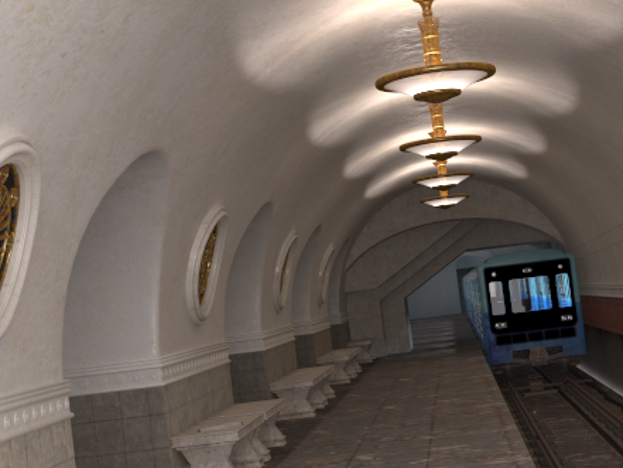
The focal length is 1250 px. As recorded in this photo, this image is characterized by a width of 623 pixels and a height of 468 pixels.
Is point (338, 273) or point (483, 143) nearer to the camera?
point (483, 143)

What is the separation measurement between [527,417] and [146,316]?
39.2ft

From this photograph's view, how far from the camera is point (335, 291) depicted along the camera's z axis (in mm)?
29026

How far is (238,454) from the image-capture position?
12.4 meters

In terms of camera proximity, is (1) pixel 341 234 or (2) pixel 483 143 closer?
(2) pixel 483 143

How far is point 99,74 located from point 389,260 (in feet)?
75.7

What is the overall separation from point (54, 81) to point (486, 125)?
42.1ft

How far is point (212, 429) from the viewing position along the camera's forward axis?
37.6 ft

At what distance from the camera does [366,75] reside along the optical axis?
13488 mm

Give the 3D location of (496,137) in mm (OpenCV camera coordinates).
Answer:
(3053, -1584, 20511)

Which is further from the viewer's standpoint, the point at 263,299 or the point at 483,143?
the point at 483,143

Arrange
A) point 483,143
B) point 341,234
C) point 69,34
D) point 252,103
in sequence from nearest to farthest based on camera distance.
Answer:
1. point 69,34
2. point 252,103
3. point 483,143
4. point 341,234

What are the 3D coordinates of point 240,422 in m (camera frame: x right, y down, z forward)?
(-0.65, 1.73, 11.60)

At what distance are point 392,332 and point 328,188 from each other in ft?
41.8

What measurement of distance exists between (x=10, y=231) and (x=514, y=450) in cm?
566

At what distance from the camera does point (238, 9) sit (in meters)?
8.78

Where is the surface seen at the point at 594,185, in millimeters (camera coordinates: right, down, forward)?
(4457, -758, 19562)

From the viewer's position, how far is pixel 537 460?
17466 millimetres

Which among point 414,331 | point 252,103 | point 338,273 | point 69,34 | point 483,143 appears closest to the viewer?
point 69,34

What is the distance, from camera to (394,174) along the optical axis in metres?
24.5

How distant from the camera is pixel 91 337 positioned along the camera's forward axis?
36.8 ft

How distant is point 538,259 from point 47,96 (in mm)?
21444

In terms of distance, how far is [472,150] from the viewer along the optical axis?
22.9 meters
